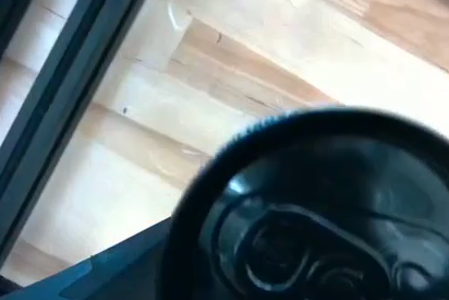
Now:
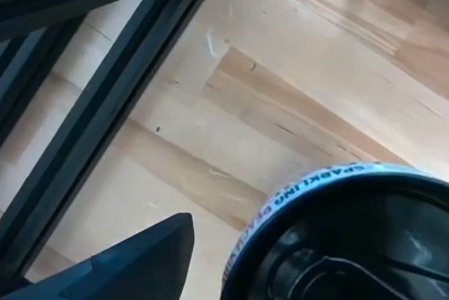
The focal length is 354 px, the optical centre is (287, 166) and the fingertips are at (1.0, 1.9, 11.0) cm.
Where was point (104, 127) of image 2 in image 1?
[66, 111]
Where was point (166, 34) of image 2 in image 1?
[123, 8]
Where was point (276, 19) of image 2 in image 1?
out of view
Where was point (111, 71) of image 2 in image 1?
[68, 50]
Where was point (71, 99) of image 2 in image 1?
[28, 84]
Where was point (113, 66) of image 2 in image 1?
[69, 44]
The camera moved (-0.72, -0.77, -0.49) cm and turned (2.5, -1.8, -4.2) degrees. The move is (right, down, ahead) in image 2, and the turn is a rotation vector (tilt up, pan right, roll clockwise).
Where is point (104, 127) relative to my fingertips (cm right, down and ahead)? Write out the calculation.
Same point in image 1: (66, 111)
Lens distortion: small
Corrected for the turn = (66, 111) rotated by (-2.5, 1.8, 4.2) degrees = (86, 112)
Parallax in x = 86 - 104 = -18 px
Pixels from centre = 86 - 287 = -201 px
Depth = (focal length * move right - pixels from centre * move ahead) / parallax = (354 * (-0.72) - (-201) * (-0.49)) / (-18) = (-254.88 - 98.49) / (-18) = -353.37 / (-18) = 19.6 cm
Right of the camera = (x - centre x) * depth / focal length = (104 - 287) * 19.6 / 354 = -10.1 cm
Down from the camera = (y - centre y) * depth / focal length = (127 - 166) * 19.6 / 354 = -2.2 cm
Offset = (right, down, depth) - fingertips = (-10.1, -2.2, 19.6) - (1.0, 1.9, 11.0) = (-11.1, -4.1, 8.6) cm
If I closed now, would that point be between the fingertips? no
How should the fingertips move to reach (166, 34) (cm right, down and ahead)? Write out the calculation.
Same point in image 1: (123, 8)
Lens distortion: small
Corrected for the turn = (123, 8) rotated by (-2.5, 1.8, 4.2) degrees = (150, 17)
Parallax in y = 17 - 34 = -17 px
Pixels from centre = 17 - 166 = -149 px
Depth = (focal length * move down - pixels from centre * move ahead) / parallax = (354 * (-0.77) - (-149) * (-0.49)) / (-17) = (-272.58 - 73.01) / (-17) = -345.59 / (-17) = 20.3 cm
Right of the camera = (x - centre x) * depth / focal length = (166 - 287) * 20.3 / 354 = -6.9 cm
Down from the camera = (y - centre y) * depth / focal length = (34 - 166) * 20.3 / 354 = -7.6 cm
Offset = (right, down, depth) - fingertips = (-6.9, -7.6, 20.3) - (1.0, 1.9, 11.0) = (-7.9, -9.5, 9.3) cm
If I closed now, would that point be between the fingertips? no
